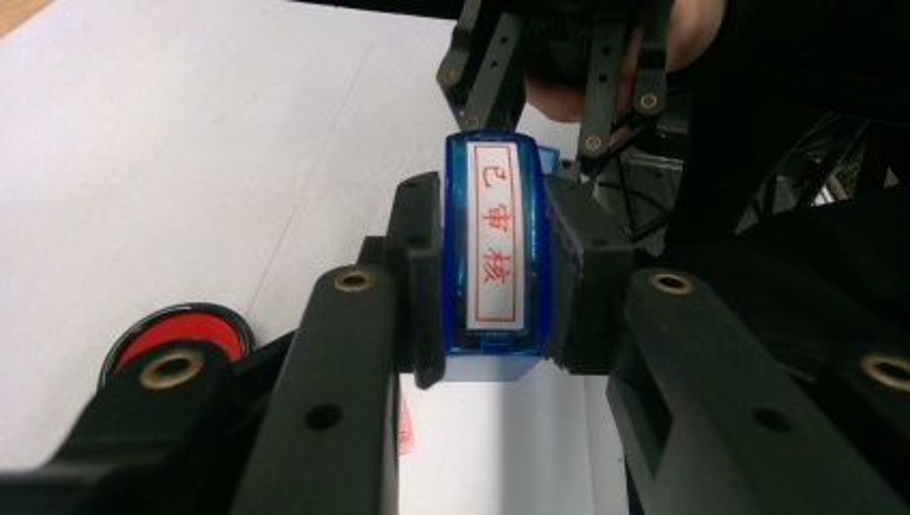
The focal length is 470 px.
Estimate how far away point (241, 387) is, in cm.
7.1
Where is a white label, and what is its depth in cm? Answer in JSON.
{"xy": [494, 177], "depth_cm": 10.7}
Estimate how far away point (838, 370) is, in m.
0.062
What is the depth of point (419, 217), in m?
0.097
